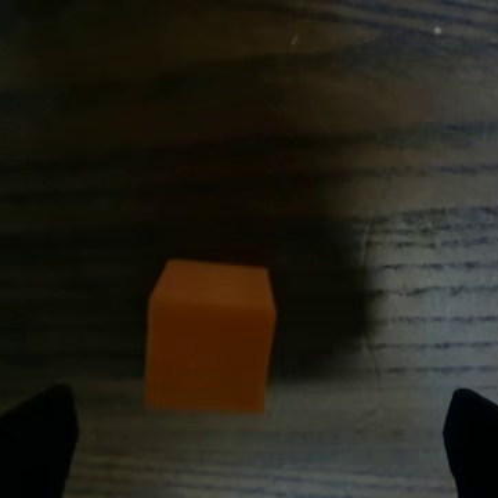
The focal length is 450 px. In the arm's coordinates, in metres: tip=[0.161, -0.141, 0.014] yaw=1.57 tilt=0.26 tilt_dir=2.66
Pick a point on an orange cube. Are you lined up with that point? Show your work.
Orange cube: at (212, 336)
Spot straight below the gripper: (255, 415)
Gap right in the image ≈ -0.009 m
Gap up in the image ≈ 0.019 m
Image right, in the arm's axes = (cos(yaw), sin(yaw)) = (cos(1.57), sin(1.57)) = (0.001, 1.000)
Image up, in the arm's axes = (-sin(yaw), cos(yaw)) = (-1.000, 0.001)
Move = gap right · image right + gap up · image up = -0.009 · (0.001, 1.000) + 0.019 · (-1.000, 0.001) = (-0.019, -0.009) m
Target = tip + move = (0.161, -0.141) + (-0.019, -0.009) = (0.142, -0.150) m
Length of the move = √((-0.019)² + (-0.009)²) = 0.021 m
Lined up (within 0.02 m)? 0.021 ≥ 0.02, so no
